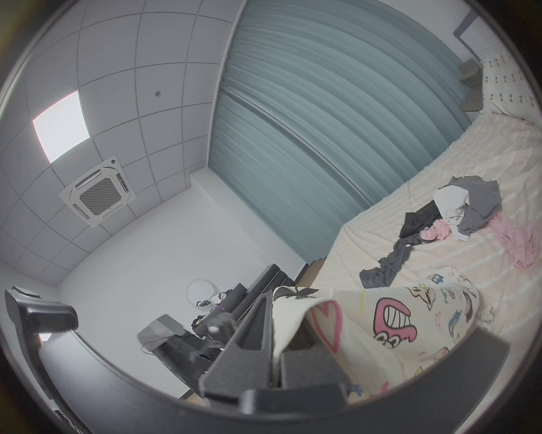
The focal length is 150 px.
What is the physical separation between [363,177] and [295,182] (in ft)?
2.780

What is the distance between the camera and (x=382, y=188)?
48.73 inches

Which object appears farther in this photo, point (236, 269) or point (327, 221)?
point (236, 269)

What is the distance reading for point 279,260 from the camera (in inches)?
99.52

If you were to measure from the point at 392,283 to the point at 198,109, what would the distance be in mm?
2780

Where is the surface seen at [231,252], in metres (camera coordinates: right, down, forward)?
(-0.724, 0.653, 2.658)

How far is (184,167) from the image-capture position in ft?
8.103

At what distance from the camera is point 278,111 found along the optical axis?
4.761 ft

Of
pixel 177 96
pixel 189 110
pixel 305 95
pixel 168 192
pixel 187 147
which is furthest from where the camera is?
pixel 168 192

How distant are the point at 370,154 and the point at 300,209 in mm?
1171

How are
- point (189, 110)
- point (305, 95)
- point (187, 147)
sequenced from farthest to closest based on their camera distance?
point (187, 147)
point (189, 110)
point (305, 95)

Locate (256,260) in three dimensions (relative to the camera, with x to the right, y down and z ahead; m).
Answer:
(-0.273, 0.818, 2.736)

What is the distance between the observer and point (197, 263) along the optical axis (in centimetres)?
234.9

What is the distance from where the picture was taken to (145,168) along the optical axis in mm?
1750

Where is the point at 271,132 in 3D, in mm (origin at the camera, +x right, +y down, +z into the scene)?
(19, -1056, 1660)

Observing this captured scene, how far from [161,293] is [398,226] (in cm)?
303.7

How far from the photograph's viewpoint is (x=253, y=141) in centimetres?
191.0

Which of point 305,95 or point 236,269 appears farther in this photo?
point 236,269

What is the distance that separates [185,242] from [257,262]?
1399 millimetres

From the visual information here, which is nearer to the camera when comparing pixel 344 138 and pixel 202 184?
pixel 344 138

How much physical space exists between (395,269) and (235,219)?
8.014 feet

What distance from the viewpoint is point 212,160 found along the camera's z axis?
2.744m

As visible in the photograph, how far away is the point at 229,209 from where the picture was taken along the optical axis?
266.4 centimetres
